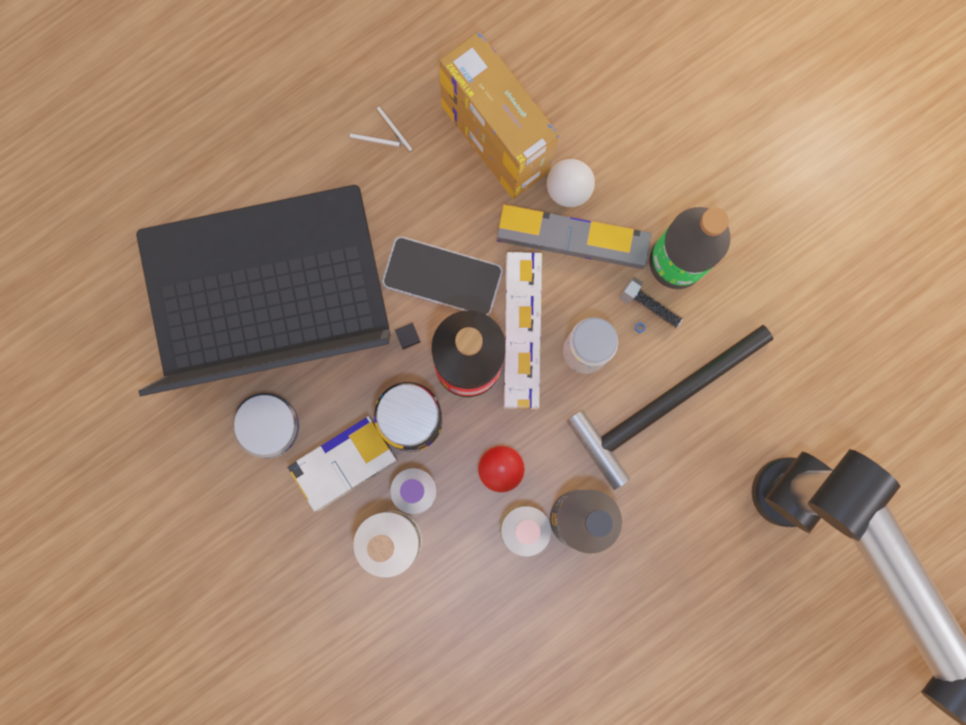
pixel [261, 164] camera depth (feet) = 6.5
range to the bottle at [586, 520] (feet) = 5.4
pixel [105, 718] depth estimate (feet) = 6.3
